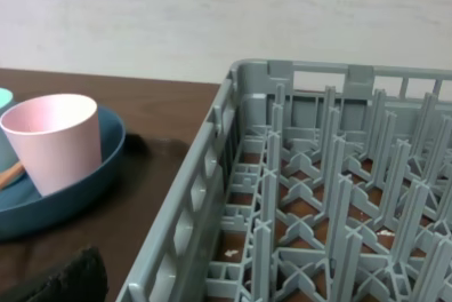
Would the centre of the photo get closer to the cup if the cup were nudged slightly rightward?
Answer: yes
Does the part of the blue plate at (21, 212) fall inside the left half of the frame?
Answer: yes
